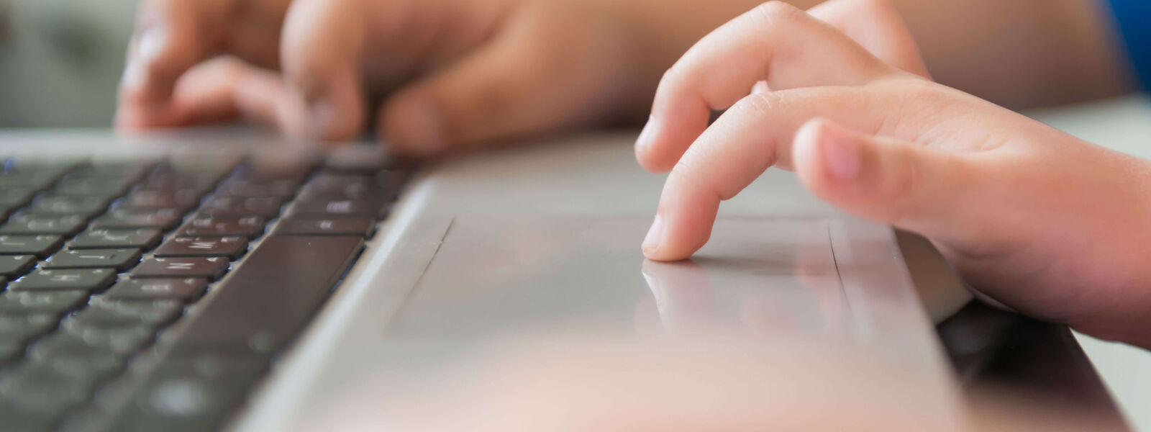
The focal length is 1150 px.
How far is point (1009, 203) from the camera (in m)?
0.172
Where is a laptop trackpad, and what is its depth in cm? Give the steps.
Pixel: (621, 284)
Edges: (411, 291), (839, 276)
Size in the image = √((839 - 411)² + (291 - 276)²) = 428 px
Actual size ≈ 6.2 cm
Depth = focal length · actual size / size in the image = 1150 · 6.2 / 428 = 16.7 cm
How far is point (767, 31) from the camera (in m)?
0.199
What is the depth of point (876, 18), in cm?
22.1
